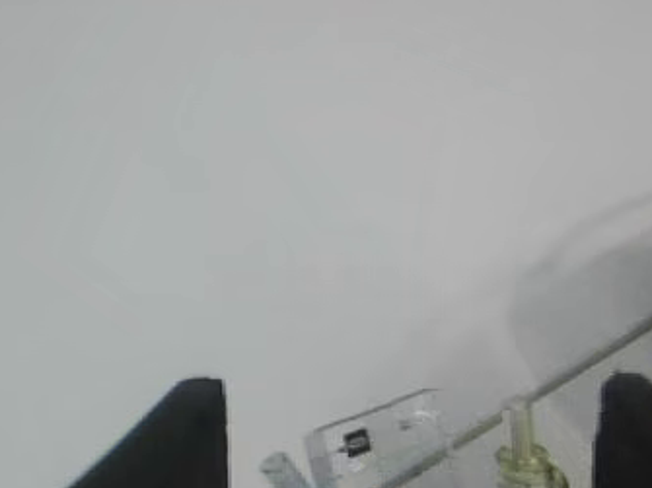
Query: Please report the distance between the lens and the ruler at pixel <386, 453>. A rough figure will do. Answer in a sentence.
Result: Along the camera's viewing axis, the ruler at pixel <386, 453> is 0.19 m out.
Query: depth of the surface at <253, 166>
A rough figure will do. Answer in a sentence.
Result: Along the camera's viewing axis, the surface at <253, 166> is 0.47 m out.
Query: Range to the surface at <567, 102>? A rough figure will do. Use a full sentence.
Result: The distance between the camera and the surface at <567, 102> comes out to 0.48 m.
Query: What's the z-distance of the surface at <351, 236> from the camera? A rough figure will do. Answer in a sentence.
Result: The surface at <351, 236> appears at a camera distance of 0.42 m.
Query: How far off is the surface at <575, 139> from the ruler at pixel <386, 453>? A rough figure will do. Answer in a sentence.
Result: The vector from the ruler at pixel <386, 453> to the surface at <575, 139> has a length of 0.30 m.
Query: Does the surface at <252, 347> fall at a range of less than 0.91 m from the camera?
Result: yep
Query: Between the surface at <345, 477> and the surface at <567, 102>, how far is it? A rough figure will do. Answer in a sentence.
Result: The surface at <345, 477> lies at a distance from the surface at <567, 102> of about 0.33 m.
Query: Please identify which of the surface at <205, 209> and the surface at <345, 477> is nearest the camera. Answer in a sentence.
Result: Of the surface at <345, 477> and the surface at <205, 209>, the one nearer the lens is the surface at <345, 477>.
